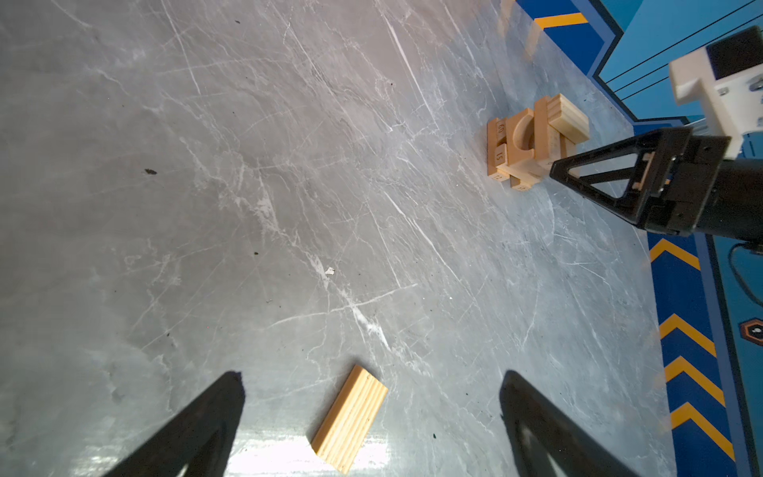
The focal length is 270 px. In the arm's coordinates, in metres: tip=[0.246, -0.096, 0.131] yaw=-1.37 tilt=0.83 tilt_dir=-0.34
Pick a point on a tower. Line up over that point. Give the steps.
Tower: at (533, 149)
Spot straight below the gripper: (287, 340)
Gap right in the picture ≈ 0.242 m
Gap up in the picture ≈ 0.179 m
Picture right, in the arm's axes = (cos(yaw), sin(yaw)) = (cos(-1.37), sin(-1.37)) = (0.199, -0.980)
Picture up, in the arm's axes = (-sin(yaw), cos(yaw)) = (0.980, 0.199)
Move = gap right * picture right + gap up * picture up = 0.242 * (0.199, -0.980) + 0.179 * (0.980, 0.199) = (0.224, -0.202) m
Target = tip + move = (0.246, -0.096) + (0.224, -0.202) = (0.470, -0.298) m
Length of the move = sqrt(0.224^2 + (-0.202)^2) = 0.302 m
Lined up to begin with (within 0.02 m)? 0.302 >= 0.02, so no
